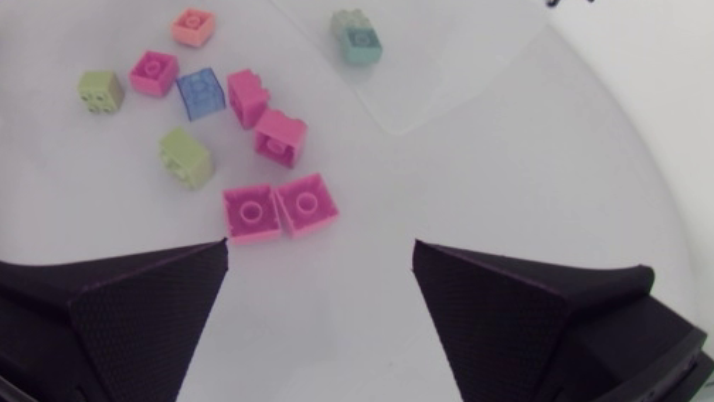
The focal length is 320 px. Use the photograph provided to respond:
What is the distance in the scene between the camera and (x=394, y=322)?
0.676 feet

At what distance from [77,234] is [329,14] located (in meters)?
0.317

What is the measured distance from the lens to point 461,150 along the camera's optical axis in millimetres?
276

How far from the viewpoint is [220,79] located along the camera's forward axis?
9.45 inches

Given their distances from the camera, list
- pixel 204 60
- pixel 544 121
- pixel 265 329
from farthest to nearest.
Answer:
1. pixel 544 121
2. pixel 204 60
3. pixel 265 329

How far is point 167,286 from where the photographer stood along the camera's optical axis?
2.56 inches

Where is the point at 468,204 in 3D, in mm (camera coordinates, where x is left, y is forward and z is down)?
(-92, 256, 4)

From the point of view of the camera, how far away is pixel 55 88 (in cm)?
19.0

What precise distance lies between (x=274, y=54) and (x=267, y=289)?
0.203 metres

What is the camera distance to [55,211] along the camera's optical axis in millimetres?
161

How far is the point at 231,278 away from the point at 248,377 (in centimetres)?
6.5

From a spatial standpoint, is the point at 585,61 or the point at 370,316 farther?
the point at 585,61

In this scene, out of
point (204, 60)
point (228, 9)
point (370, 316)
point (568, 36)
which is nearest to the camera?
point (370, 316)

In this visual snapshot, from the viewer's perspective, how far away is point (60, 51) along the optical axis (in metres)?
0.202

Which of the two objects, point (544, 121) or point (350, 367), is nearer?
point (350, 367)

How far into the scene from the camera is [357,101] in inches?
10.48

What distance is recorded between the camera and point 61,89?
0.192 metres

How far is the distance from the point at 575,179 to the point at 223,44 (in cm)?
40.4

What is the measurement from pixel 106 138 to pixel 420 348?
0.923ft

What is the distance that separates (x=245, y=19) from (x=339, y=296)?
0.899 ft

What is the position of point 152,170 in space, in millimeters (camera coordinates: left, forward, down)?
(146, 197, -19)

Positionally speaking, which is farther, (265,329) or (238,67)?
(238,67)

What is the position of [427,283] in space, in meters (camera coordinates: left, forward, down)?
(-0.021, 0.093, 0.025)
